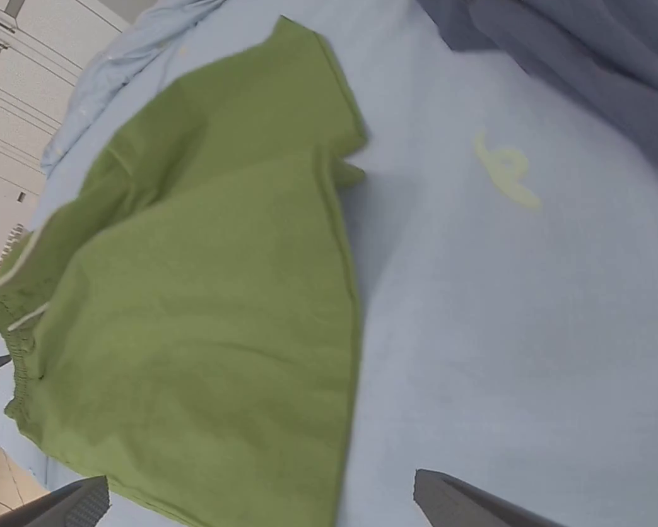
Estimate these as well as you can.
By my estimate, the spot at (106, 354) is 24.8 cm from the camera.
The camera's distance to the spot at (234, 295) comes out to 20.0 cm.
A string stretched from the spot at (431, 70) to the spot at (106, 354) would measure 34.8 cm.
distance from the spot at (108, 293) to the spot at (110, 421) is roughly 12.5 cm
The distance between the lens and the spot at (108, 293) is 26.3 cm.
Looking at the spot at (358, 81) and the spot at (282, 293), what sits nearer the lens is the spot at (282, 293).
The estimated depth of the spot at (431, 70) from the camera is 20.9 cm.
